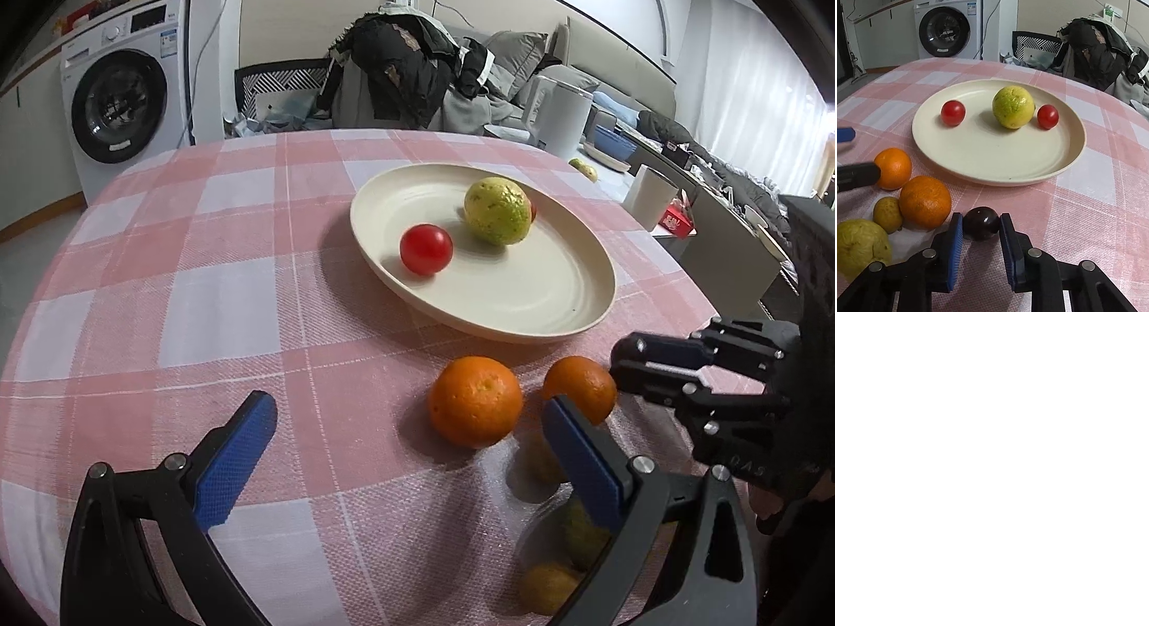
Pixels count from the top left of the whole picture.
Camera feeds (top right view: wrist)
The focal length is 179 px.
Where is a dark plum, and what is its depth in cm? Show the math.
Pixel: (981, 223)
Opposite edges: (981, 206), (981, 241)
Size in pixels = 241 - 206 = 35 px
Physical size: about 2.4 cm
Distance from the camera = focal length * physical size / size in pixels = 179 * 2.4 / 35 = 12.3 cm
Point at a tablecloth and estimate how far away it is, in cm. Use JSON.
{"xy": [1103, 222], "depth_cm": 13.4}
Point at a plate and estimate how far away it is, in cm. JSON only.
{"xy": [1074, 155], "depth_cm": 16.0}
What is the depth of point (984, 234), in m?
0.12
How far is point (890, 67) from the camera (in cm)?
167.9
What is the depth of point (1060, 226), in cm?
13.5
